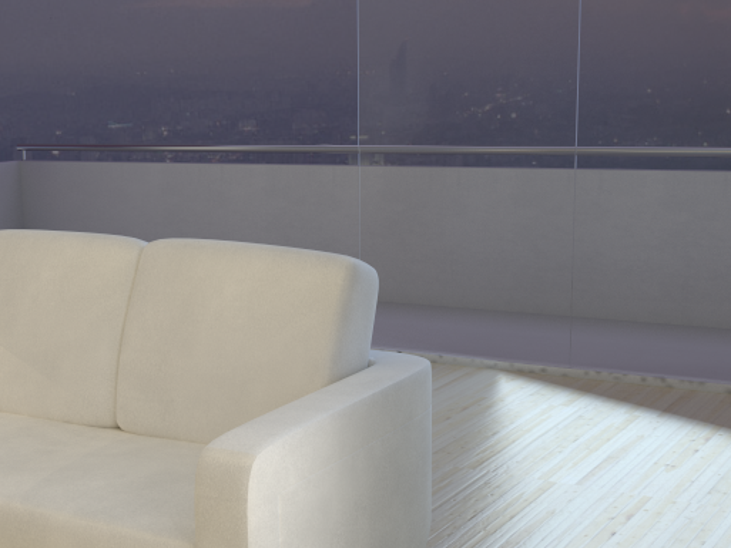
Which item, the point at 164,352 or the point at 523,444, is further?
the point at 523,444

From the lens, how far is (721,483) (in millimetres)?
3966

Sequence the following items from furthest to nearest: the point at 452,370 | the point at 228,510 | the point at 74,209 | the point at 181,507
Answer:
the point at 74,209, the point at 452,370, the point at 181,507, the point at 228,510

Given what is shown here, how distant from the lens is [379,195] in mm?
5708

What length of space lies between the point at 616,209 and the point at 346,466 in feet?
9.22

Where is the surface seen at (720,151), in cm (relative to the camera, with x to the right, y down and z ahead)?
(134, -46, 501)

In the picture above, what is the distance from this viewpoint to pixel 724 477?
158 inches

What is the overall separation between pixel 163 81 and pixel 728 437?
23.9ft

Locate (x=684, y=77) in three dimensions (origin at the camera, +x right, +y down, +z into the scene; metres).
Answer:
(1.21, -0.75, 5.03)

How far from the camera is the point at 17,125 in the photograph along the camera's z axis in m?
10.5

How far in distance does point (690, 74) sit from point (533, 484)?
6.26 ft

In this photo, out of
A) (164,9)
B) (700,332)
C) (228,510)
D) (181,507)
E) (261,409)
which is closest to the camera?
(228,510)

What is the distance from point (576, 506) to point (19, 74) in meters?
7.94

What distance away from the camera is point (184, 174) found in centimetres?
754

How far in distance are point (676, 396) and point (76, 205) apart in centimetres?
432

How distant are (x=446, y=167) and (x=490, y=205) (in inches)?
10.2

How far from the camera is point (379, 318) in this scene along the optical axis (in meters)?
5.79

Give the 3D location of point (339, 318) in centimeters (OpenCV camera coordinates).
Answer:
(-6, 10, 295)

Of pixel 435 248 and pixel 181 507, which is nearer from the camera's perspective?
pixel 181 507

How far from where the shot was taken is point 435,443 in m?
4.40

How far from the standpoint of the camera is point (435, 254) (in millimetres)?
5620

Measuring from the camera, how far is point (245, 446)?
7.91 feet

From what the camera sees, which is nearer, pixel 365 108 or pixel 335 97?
pixel 365 108
